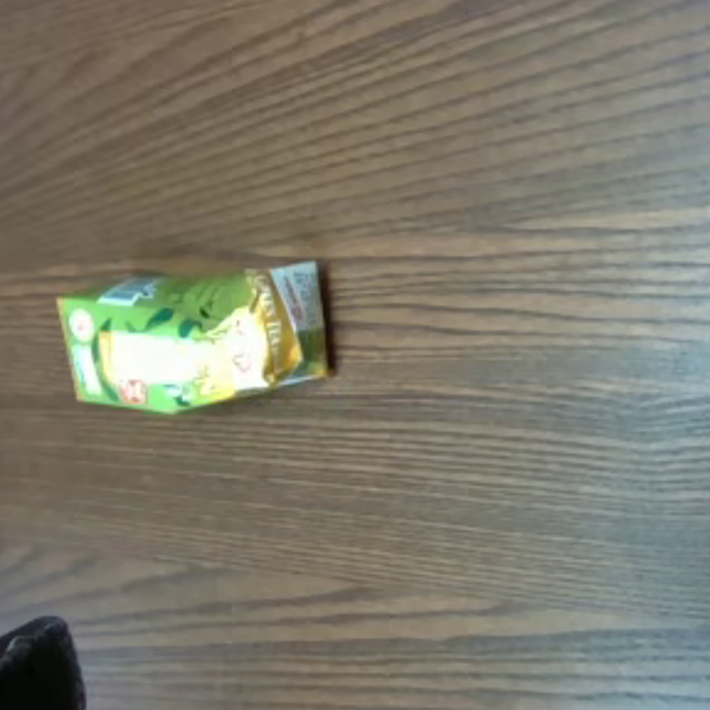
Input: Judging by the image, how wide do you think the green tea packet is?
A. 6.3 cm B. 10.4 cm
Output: A
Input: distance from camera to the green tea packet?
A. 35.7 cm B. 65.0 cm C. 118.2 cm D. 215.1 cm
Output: A
